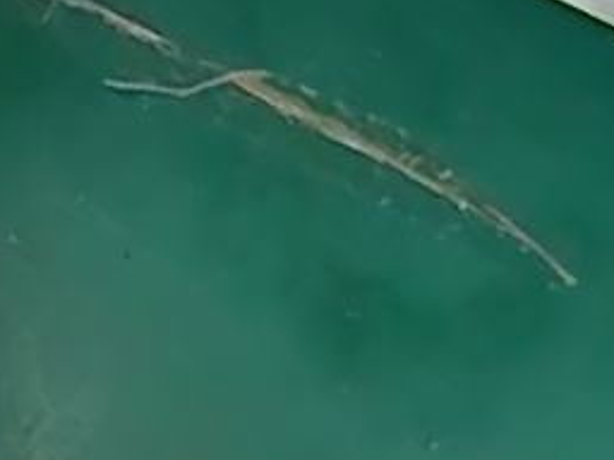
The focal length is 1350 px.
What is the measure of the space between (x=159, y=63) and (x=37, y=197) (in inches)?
1.68

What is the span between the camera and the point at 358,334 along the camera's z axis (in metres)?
0.289

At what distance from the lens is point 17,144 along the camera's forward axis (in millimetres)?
308

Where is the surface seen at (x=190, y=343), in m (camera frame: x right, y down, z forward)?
(-0.025, 0.024, 0.291)

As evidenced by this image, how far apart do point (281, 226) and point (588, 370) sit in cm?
7.3

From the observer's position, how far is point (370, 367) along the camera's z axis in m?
0.286

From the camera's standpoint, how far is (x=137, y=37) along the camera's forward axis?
12.54 inches

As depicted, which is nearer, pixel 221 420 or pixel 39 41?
pixel 221 420

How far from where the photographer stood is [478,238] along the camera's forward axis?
295 millimetres

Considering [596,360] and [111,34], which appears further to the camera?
[111,34]

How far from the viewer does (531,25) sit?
0.307 metres

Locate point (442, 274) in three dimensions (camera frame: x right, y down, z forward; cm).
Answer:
(2.9, 0.9, 29.3)

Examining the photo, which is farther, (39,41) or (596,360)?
(39,41)

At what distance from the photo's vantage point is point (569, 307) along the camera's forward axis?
0.954 feet

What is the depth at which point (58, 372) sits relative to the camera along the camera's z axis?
290 mm

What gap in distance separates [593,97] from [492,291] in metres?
0.051

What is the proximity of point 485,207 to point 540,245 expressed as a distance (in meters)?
0.015

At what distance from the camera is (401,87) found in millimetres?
307

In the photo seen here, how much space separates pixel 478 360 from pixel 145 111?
0.313 feet

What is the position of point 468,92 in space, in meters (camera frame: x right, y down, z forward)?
(0.037, -0.031, 0.305)

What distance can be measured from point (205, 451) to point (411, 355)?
0.156 ft
